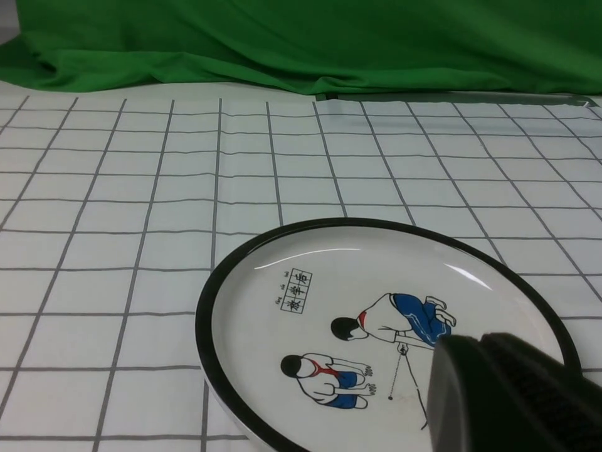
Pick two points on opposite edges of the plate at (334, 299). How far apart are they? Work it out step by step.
True size ≈ 18.7 cm
Edge pixels: (195, 334), (569, 334)
Size in the image = 569 − 195 = 374 px
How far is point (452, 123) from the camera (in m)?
0.547
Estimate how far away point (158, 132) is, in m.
0.508
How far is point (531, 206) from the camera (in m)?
0.431
